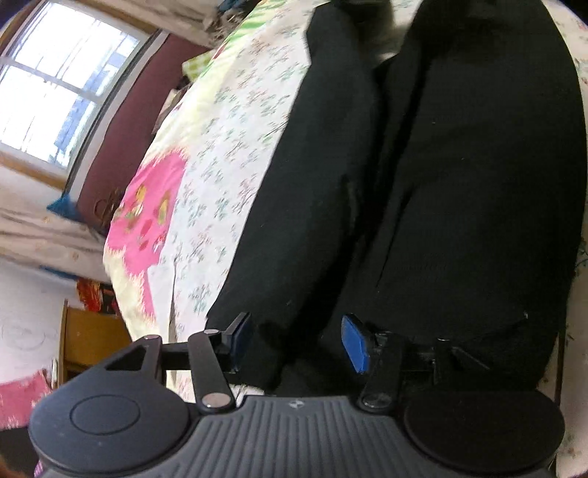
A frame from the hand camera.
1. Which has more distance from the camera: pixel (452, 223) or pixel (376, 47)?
pixel (376, 47)
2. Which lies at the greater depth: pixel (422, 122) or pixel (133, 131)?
pixel (133, 131)
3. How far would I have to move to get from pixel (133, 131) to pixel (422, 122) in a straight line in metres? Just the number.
1.985
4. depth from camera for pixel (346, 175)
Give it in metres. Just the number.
0.173
